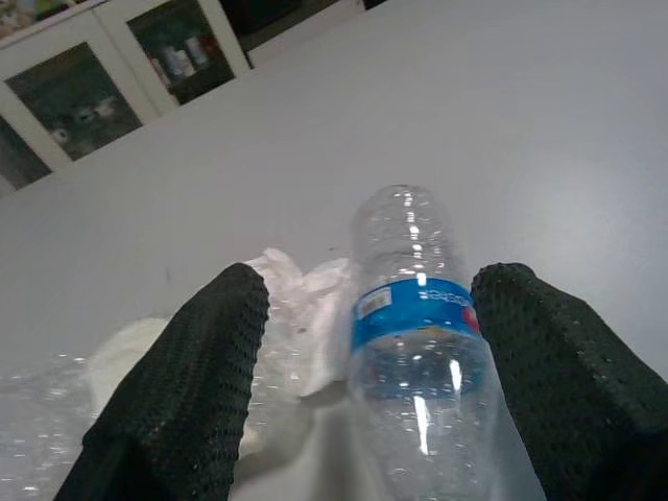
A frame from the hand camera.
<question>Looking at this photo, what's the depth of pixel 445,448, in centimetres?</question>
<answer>Close to 12.5 centimetres.</answer>
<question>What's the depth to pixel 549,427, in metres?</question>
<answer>Its depth is about 0.070 metres.</answer>
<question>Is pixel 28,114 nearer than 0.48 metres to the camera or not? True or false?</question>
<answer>False.</answer>
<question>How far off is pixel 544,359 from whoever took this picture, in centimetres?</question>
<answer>Roughly 7.3 centimetres.</answer>
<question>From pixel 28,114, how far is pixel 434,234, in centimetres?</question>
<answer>Looks like 118.3 centimetres.</answer>
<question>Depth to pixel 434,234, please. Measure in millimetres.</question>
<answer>192 millimetres or so.</answer>
